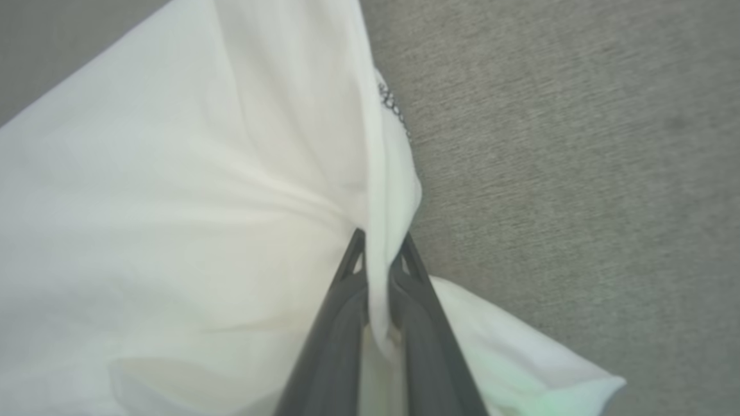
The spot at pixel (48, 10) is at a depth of one hundred eighty-three millimetres.
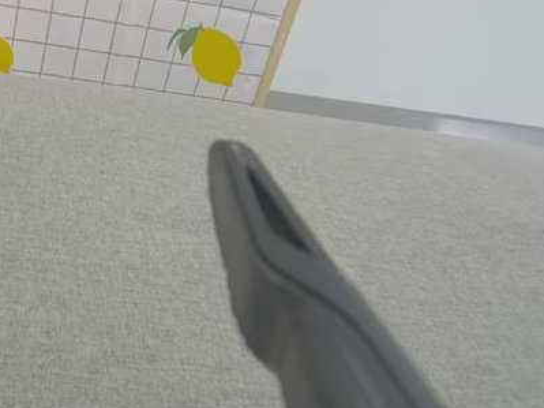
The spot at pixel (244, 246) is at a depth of ninety-three millimetres.
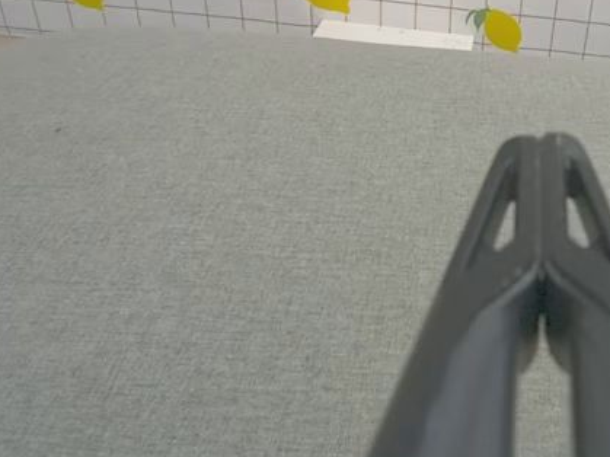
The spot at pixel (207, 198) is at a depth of three hundred fifty-five millimetres.
